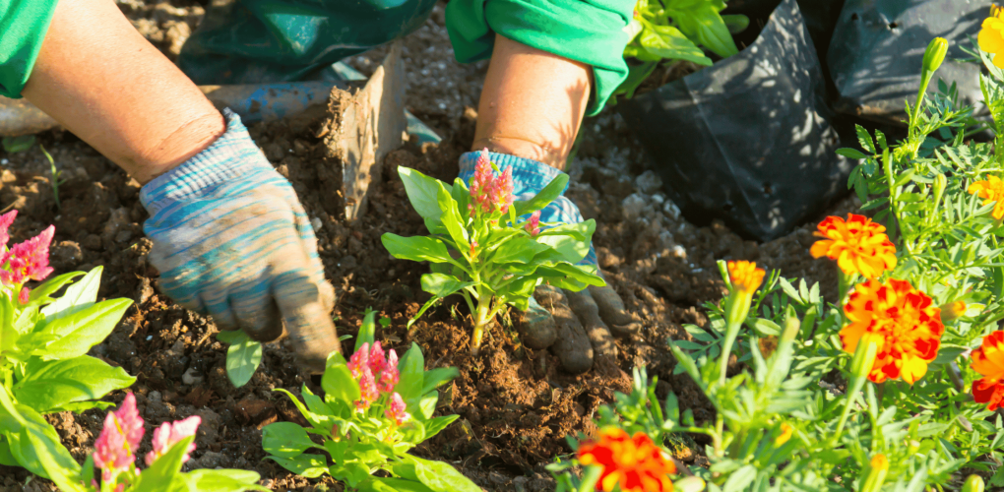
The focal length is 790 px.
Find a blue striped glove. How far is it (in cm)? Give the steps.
Pixel: (240, 246)
Edge pixels: (182, 163), (322, 368)
Size in pixels = sqrt((322 - 182)^2 + (368 - 163)^2) = 248 px
Real size ≈ 19.5 cm
Distance from the camera = focal length * real size / size in pixels = 790 * 19.5 / 248 = 62.1 cm
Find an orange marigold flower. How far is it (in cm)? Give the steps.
Pixel: (895, 329)
Edge pixels: (860, 284), (926, 371)
Size in pixels = sqrt((926 - 860)^2 + (371 - 284)^2) = 109 px
Real size ≈ 5.8 cm
Distance from the camera = focal length * real size / size in pixels = 790 * 5.8 / 109 = 42.0 cm
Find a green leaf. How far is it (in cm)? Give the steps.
Pixel: (67, 382)
Edge pixels: (13, 389), (135, 378)
Size in pixels = sqrt((135 - 13)^2 + (389 - 378)^2) = 122 px
Real size ≈ 7.7 cm
Distance from the camera = focal length * real size / size in pixels = 790 * 7.7 / 122 = 49.9 cm
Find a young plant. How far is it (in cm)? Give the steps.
Pixel: (491, 243)
Edge pixels: (383, 235), (601, 279)
Size in pixels = sqrt((601 - 383)^2 + (279 - 235)^2) = 222 px
Real size ≈ 16.7 cm
Distance from the camera = focal length * real size / size in pixels = 790 * 16.7 / 222 = 59.4 cm
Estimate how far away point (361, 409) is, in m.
0.488
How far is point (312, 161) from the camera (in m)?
0.768
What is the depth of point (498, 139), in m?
0.753
